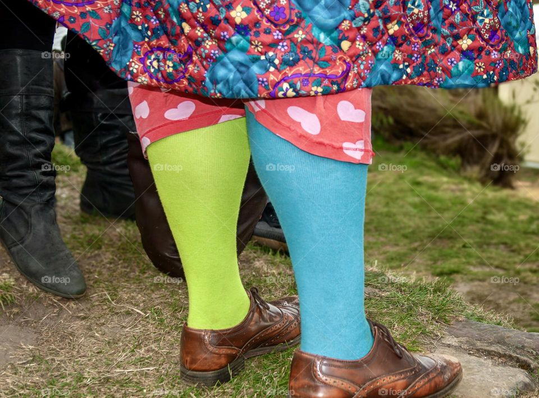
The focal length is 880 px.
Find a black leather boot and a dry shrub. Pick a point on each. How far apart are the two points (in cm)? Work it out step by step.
Black leather boot: pixel (104, 150), depth: about 229.2 cm
Dry shrub: pixel (454, 126), depth: about 401.9 cm
Gap in the image plane: about 129.6 cm
Depth gap = 401.9 - 229.2 = 172.7 cm
Total distance = sqrt(gap in the image plane^2 + depth gap^2) = sqrt(129.6^2 + 172.7^2) = 215.9 cm
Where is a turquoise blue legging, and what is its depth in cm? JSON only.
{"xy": [319, 239], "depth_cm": 118.7}
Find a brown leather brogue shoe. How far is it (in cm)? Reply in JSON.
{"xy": [239, 340], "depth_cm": 141.0}
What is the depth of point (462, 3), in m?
1.167
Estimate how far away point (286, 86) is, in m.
1.089
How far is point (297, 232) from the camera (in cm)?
120.1
